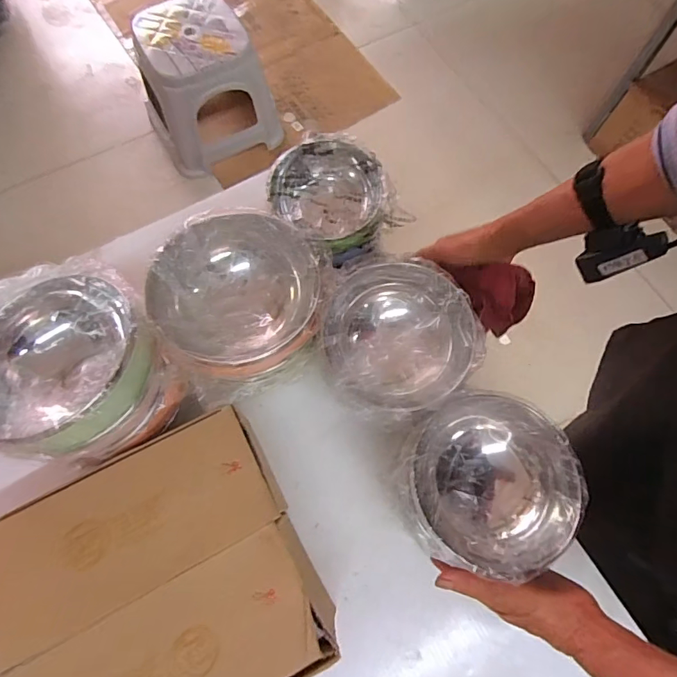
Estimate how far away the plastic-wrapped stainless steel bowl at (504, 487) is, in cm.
42.7
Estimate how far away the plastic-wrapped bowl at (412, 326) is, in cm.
45.8
